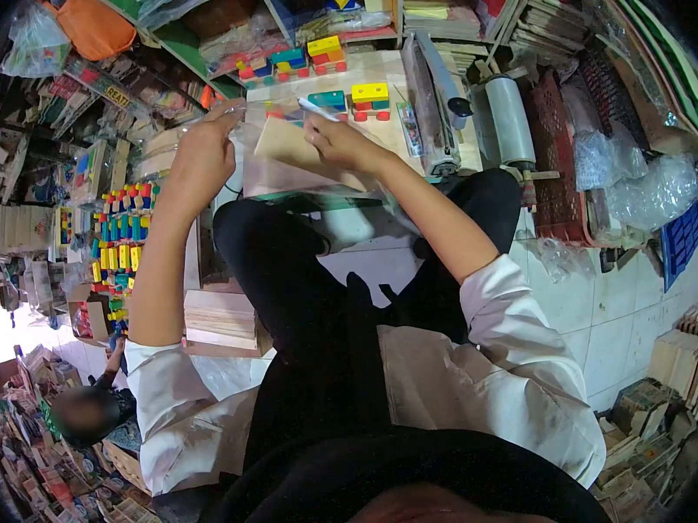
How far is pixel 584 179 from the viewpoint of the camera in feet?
1.63

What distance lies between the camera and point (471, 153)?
1.846ft

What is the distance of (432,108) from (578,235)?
0.56m

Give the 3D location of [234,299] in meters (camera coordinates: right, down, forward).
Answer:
(-0.385, 0.128, 0.844)

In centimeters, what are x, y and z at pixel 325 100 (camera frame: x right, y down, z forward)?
(-5.0, -36.3, 52.4)

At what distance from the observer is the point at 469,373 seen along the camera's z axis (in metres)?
0.20

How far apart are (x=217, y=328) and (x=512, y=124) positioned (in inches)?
45.21

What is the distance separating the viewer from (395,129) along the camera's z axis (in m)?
0.58

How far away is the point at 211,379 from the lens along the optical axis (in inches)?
33.73

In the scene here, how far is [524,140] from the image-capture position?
1.979ft

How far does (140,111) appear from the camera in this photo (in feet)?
1.66

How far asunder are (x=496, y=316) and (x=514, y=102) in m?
0.74

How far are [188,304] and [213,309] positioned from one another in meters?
0.13

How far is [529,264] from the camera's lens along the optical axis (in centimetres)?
85.7

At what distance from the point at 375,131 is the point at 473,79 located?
1.539 ft

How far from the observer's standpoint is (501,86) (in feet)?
1.99

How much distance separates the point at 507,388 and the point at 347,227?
800 millimetres

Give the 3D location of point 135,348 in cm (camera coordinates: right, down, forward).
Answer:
(-25.2, 10.3, 23.1)
